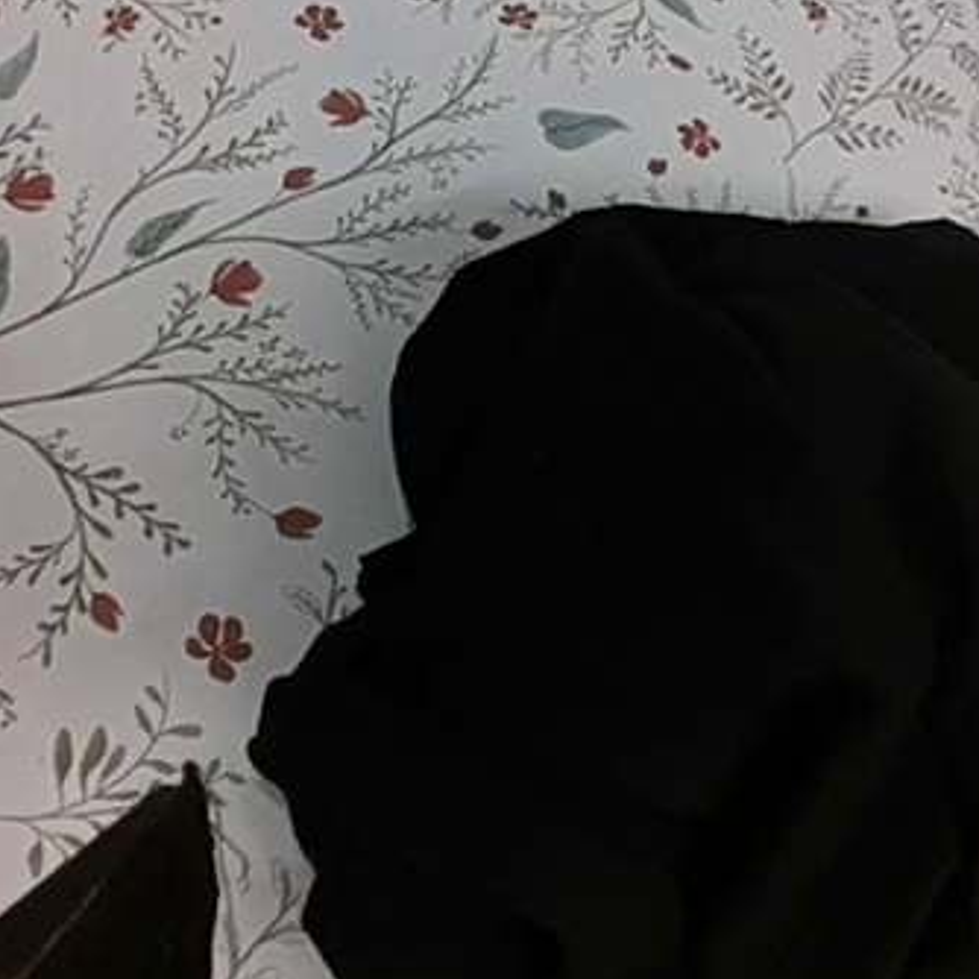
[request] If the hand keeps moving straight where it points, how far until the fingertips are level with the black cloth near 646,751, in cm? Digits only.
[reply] 6.6
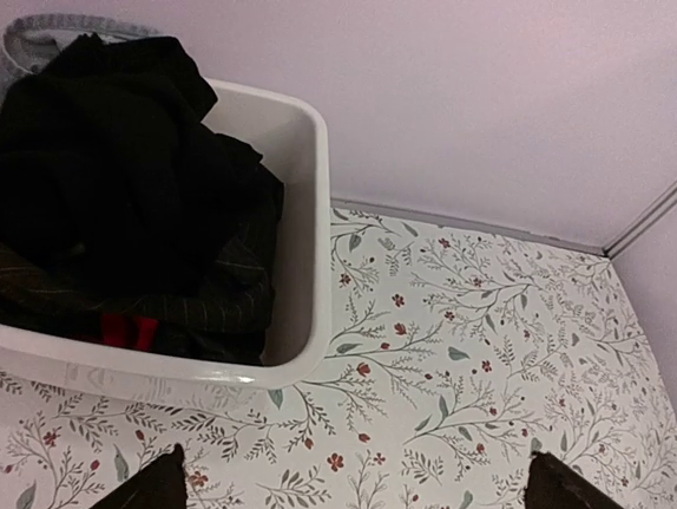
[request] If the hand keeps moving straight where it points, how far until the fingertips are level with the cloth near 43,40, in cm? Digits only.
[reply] 23.8
